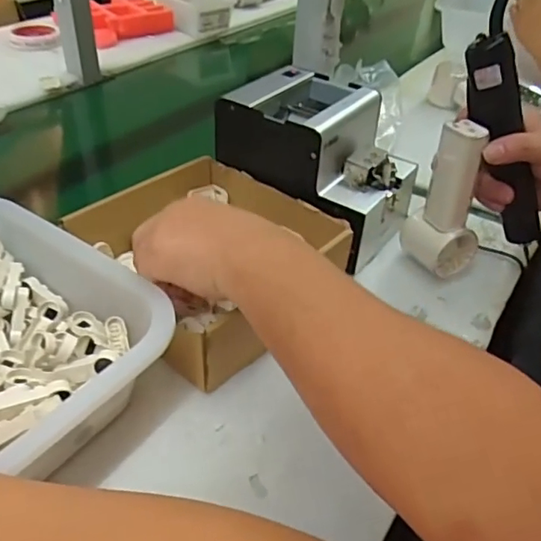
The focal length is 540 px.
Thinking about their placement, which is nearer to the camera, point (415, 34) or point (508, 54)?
point (508, 54)

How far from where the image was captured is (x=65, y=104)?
90.8cm

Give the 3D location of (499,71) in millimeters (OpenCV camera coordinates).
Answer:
(196, -170, 459)

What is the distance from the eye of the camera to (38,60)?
3.227ft

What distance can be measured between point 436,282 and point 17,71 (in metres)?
0.850

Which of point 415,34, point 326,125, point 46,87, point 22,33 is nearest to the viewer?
point 326,125

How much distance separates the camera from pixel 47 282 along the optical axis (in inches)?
17.94

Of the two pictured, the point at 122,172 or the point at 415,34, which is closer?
the point at 122,172

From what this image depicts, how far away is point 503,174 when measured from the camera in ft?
1.668

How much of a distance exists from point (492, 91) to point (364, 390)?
0.329m

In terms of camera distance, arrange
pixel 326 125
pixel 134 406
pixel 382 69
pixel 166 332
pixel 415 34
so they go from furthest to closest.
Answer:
pixel 415 34 → pixel 382 69 → pixel 326 125 → pixel 134 406 → pixel 166 332

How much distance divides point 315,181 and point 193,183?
0.458 ft

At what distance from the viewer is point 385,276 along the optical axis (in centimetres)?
55.4

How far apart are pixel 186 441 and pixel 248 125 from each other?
0.299 metres

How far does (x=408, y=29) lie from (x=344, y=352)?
2.077 meters

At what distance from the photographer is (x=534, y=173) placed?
505 millimetres

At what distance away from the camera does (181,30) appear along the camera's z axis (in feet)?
3.633

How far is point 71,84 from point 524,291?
774 mm

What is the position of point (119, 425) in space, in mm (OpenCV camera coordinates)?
(-116, 119, 413)

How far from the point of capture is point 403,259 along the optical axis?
0.569 m

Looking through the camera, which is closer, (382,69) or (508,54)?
(508,54)

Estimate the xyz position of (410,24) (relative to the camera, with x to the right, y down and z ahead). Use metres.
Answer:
(0.538, -0.945, 2.063)

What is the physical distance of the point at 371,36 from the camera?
2.028m
